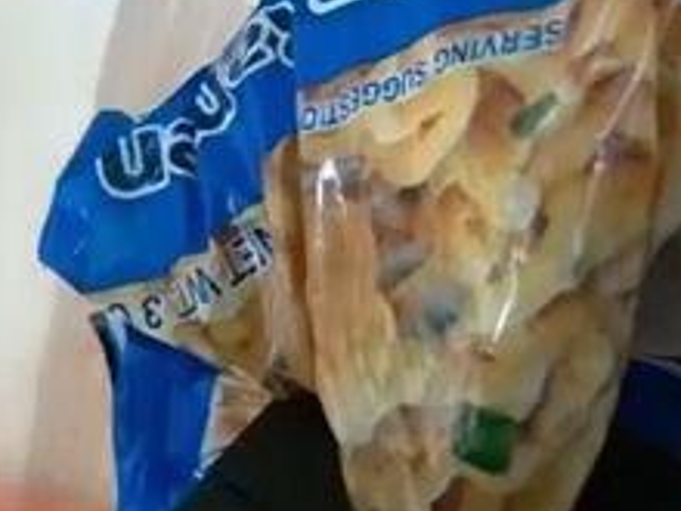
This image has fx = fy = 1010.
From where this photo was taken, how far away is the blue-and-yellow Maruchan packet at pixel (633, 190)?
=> 7.0 cm
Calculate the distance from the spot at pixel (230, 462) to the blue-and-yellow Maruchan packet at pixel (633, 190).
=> 3.7 cm
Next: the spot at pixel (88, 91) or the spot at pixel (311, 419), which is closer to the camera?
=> the spot at pixel (311, 419)
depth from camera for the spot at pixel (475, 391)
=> 6.8 cm
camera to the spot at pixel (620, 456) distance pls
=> 7.9 cm
